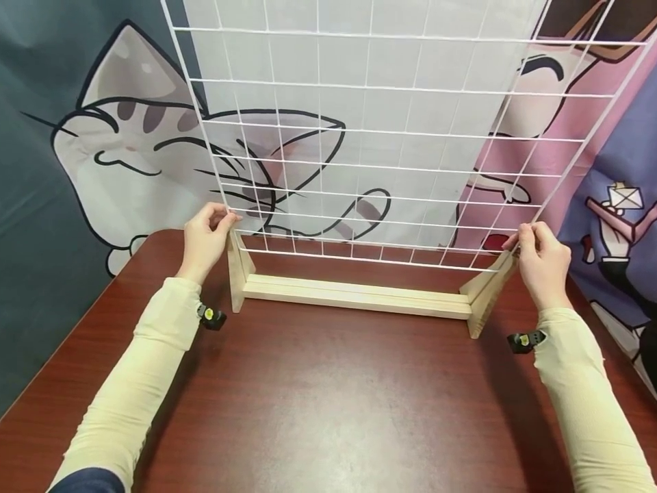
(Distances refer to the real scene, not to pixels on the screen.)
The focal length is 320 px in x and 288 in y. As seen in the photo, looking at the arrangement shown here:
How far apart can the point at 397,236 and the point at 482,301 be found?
24.7 centimetres

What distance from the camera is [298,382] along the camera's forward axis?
1.679 feet

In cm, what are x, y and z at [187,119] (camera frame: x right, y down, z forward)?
(-26.0, -26.0, 59.1)

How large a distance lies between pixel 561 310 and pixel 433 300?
9.25 inches

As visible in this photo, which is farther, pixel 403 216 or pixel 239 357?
pixel 403 216

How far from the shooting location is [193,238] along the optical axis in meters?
0.459

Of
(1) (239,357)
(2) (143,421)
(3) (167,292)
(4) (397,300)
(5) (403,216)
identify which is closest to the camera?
(2) (143,421)

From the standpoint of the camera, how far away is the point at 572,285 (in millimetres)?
705

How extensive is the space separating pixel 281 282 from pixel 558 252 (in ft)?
1.514

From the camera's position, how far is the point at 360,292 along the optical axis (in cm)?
63.1

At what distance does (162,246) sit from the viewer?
0.775 meters

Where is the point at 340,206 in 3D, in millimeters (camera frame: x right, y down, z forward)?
(27, -98, 715)

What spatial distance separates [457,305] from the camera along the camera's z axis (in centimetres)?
61.7

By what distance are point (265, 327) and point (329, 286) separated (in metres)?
0.149

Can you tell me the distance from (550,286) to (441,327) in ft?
0.762

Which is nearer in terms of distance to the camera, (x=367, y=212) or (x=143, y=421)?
(x=143, y=421)

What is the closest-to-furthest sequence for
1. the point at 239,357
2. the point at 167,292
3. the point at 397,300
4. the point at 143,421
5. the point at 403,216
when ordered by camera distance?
the point at 143,421
the point at 167,292
the point at 239,357
the point at 397,300
the point at 403,216

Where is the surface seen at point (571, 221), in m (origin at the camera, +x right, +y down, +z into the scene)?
(0.509, -0.057, 0.665)

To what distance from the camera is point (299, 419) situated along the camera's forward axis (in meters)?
0.472

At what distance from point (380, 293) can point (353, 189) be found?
242mm

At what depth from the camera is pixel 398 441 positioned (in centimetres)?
45.5

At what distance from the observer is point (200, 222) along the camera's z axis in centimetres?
46.7
